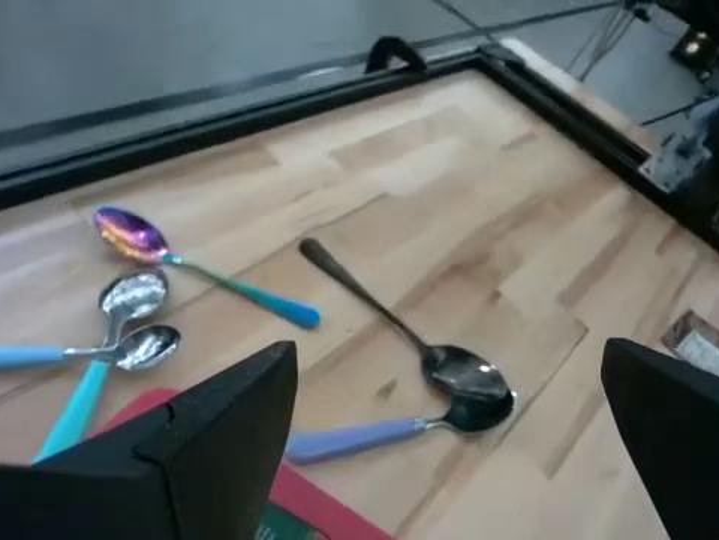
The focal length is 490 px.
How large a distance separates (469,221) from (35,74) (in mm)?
1885

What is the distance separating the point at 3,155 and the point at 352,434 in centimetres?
165.1

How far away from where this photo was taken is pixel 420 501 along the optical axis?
0.305 meters

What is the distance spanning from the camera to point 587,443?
357 millimetres

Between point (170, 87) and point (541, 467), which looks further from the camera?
point (170, 87)

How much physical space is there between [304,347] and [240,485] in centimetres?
27.7

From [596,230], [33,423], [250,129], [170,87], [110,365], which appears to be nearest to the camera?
[33,423]

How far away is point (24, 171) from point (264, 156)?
0.185 m

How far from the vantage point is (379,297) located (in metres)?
0.400

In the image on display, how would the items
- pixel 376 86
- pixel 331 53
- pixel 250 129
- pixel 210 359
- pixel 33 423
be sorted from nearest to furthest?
pixel 33 423 → pixel 210 359 → pixel 250 129 → pixel 376 86 → pixel 331 53

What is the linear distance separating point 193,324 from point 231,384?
281 mm

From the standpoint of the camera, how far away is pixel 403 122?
0.569 metres

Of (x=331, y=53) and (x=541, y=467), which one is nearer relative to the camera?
(x=541, y=467)

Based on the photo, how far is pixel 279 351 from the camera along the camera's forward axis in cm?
10.0

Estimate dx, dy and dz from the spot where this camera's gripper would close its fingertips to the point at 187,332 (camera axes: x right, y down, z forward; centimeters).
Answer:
(-13.7, 2.2, 23.5)

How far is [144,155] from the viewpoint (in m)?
0.423

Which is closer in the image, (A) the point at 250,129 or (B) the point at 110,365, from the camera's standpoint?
(B) the point at 110,365

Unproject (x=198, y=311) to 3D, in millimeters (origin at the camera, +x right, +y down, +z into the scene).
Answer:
(-113, 29, 355)

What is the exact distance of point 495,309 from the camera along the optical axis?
0.421 m

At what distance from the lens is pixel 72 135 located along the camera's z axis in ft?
5.378

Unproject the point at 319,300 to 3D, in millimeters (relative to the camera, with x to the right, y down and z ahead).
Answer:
(-30, 24, 385)

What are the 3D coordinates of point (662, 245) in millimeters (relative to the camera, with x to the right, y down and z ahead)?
(364, -30, 547)

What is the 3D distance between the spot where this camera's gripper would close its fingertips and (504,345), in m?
0.311

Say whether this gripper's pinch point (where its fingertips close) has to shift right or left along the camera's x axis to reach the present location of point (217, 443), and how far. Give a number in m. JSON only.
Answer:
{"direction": "left", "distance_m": 0.042}

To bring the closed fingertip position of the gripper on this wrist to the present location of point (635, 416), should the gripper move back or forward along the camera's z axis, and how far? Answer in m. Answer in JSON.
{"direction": "back", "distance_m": 0.020}

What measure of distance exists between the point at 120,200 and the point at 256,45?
6.927ft

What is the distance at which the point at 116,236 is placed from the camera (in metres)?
0.357
